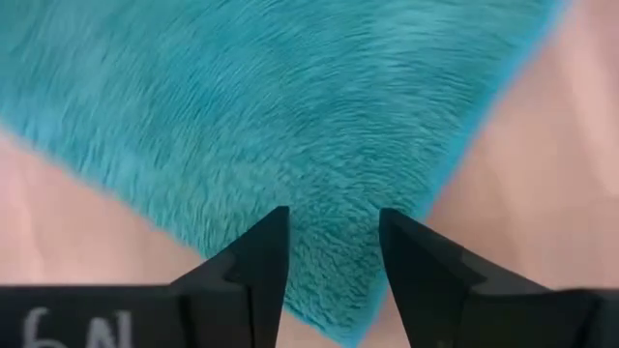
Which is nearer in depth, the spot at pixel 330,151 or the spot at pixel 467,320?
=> The spot at pixel 467,320.
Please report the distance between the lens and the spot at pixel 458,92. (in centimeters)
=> Roughly 11.7 cm.
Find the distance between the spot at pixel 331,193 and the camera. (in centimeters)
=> Roughly 12.2 cm.
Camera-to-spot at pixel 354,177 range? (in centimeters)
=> Roughly 12.1 cm.
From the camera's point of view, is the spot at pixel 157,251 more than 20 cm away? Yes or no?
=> No.
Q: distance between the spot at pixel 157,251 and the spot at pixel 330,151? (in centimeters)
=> Roughly 8.3 cm.
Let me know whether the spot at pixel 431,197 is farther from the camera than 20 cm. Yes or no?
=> No.
